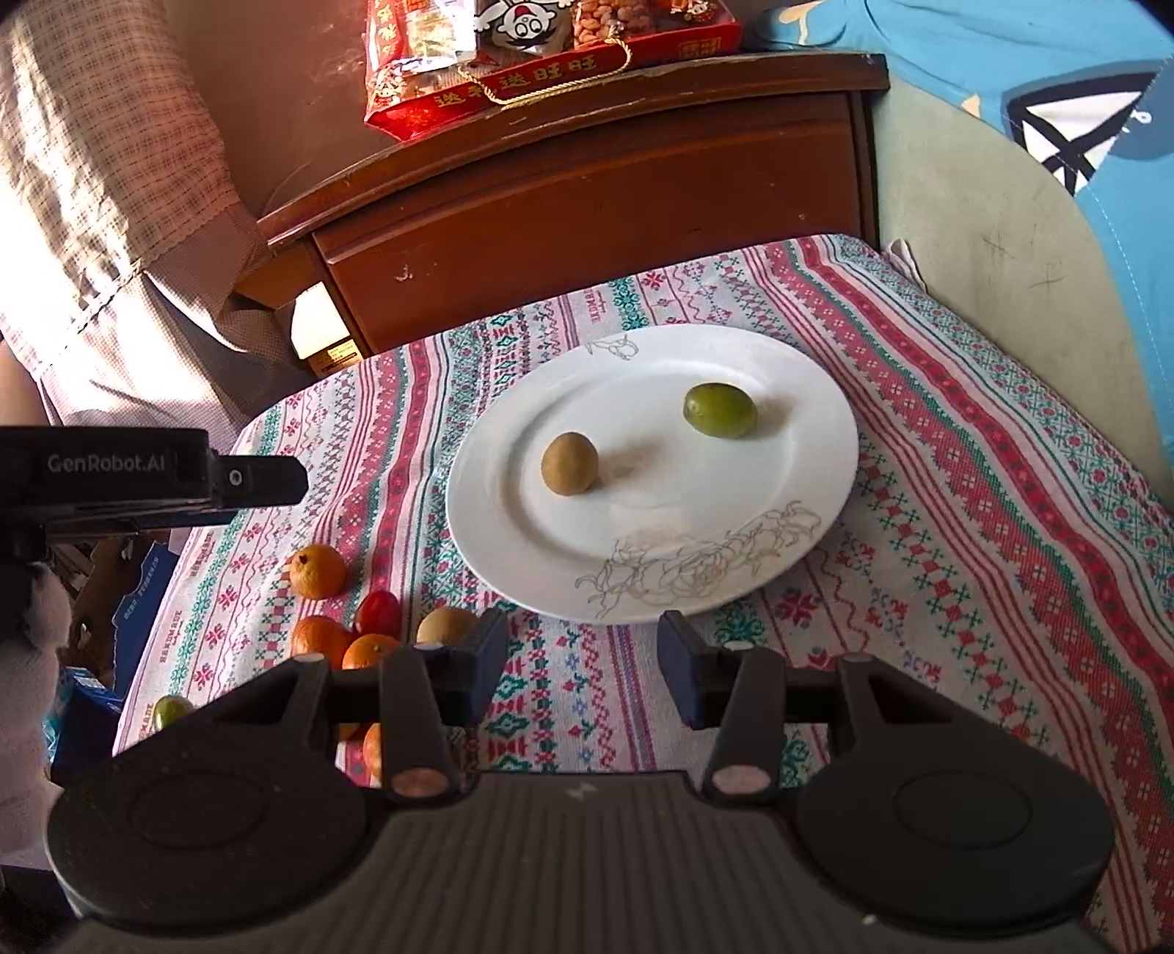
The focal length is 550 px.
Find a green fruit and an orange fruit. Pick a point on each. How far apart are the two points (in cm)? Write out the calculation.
Green fruit: pixel (715, 409), depth ≈ 25.1 cm
Orange fruit: pixel (315, 568), depth ≈ 25.6 cm
Gap across the image ≈ 21.5 cm
Depth gap = 25.6 - 25.1 = 0.5 cm
Straight-line distance = √(gap across the image² + depth gap²) = √(21.5² + 0.5²) = 21.5 cm
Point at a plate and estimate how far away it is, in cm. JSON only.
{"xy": [687, 521], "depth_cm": 23.4}
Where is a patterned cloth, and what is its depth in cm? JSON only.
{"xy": [996, 555], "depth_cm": 17.1}
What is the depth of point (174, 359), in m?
0.46
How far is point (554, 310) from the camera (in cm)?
39.3
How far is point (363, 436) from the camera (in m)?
0.37
